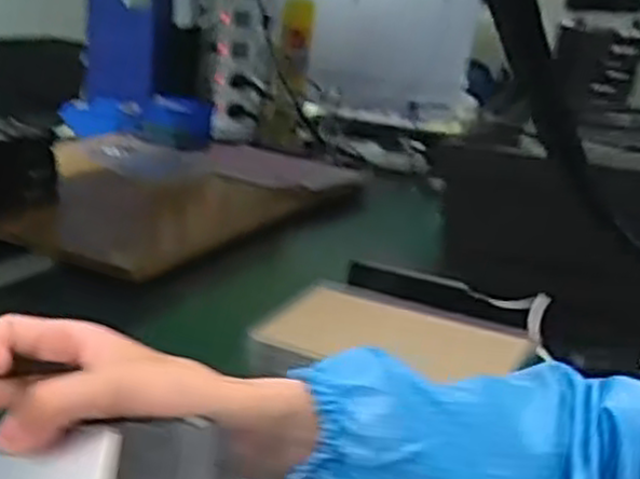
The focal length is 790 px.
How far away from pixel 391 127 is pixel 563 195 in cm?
110.5

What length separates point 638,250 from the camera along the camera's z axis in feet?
2.59

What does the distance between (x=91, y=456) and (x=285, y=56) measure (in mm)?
1443

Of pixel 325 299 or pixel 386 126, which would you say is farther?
pixel 386 126

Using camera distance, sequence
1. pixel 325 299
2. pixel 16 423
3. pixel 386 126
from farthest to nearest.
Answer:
pixel 386 126 → pixel 325 299 → pixel 16 423

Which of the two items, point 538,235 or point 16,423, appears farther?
point 538,235

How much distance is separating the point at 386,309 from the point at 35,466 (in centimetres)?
51.6

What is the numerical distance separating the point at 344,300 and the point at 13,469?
0.50m

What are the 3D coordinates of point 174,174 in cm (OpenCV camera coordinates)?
(-27.0, -11.7, 144.9)

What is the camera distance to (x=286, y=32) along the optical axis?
1648mm

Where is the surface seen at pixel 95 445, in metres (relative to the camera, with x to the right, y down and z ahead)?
(-0.094, 0.086, 0.312)

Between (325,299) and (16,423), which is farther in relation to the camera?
(325,299)

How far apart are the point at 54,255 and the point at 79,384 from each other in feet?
2.15

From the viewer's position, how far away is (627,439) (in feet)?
1.40

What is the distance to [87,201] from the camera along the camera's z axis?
1140mm

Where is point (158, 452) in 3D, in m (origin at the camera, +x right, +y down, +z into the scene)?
(-0.066, 0.088, 0.311)

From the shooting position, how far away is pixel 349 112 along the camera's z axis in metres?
1.79

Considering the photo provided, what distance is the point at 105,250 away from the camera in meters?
1.08

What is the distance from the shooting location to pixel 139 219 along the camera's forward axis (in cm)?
122.5

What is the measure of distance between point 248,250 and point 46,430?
75.4 cm

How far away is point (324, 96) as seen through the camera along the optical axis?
5.730 feet

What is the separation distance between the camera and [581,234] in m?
0.79

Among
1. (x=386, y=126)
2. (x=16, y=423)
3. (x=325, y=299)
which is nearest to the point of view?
(x=16, y=423)
